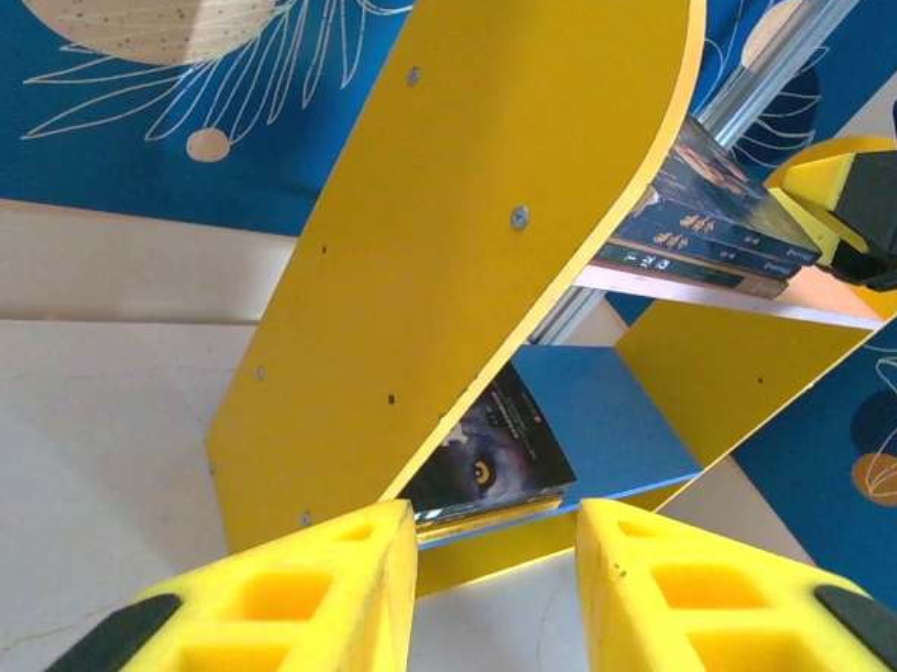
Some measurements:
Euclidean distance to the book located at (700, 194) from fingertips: 9.7 inches
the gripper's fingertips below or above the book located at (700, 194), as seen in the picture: below
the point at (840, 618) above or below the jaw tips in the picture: below
